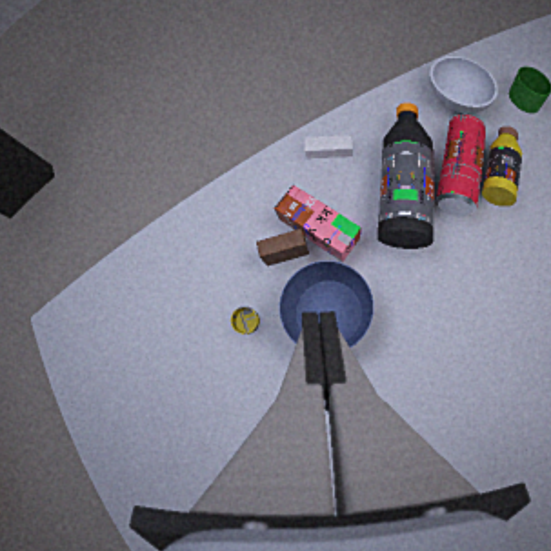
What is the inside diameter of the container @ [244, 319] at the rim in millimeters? Approx. 30mm.
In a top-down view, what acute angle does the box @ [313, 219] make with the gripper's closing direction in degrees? Approx. 39 degrees.
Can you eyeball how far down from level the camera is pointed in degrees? Approx. 73 degrees.
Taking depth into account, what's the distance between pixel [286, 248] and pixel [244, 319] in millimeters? Approx. 104mm.
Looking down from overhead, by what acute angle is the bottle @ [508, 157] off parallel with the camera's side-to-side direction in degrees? Approx. 67 degrees.
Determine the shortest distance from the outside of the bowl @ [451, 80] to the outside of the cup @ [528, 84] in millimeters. Approx. 42mm.
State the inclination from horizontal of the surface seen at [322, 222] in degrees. Approx. 0 degrees.
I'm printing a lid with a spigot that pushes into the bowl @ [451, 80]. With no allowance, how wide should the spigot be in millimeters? Approx. 96mm.
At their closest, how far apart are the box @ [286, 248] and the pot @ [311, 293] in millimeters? Approx. 27mm.
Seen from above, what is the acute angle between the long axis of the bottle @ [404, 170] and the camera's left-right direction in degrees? Approx. 81 degrees.
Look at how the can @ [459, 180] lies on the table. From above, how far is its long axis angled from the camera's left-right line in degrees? Approx. 70 degrees.
